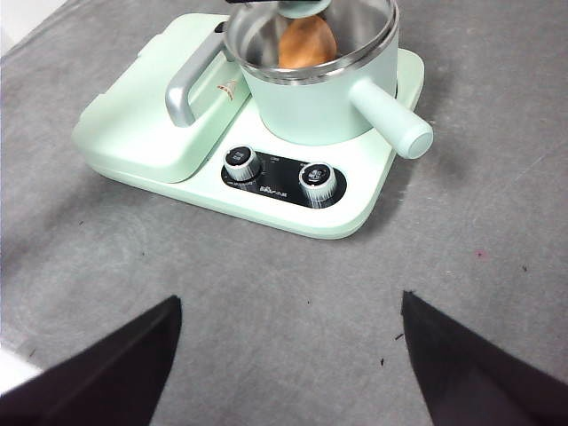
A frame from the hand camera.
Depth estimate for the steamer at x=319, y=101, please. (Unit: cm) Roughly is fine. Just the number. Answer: 36
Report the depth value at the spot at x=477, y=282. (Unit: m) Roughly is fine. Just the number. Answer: 0.35
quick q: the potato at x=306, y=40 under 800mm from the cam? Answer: Yes
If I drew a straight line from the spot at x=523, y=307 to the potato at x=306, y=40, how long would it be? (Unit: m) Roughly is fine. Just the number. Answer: 0.30
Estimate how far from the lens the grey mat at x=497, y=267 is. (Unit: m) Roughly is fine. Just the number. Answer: 0.36
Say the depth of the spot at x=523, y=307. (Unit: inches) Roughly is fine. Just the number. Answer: 13
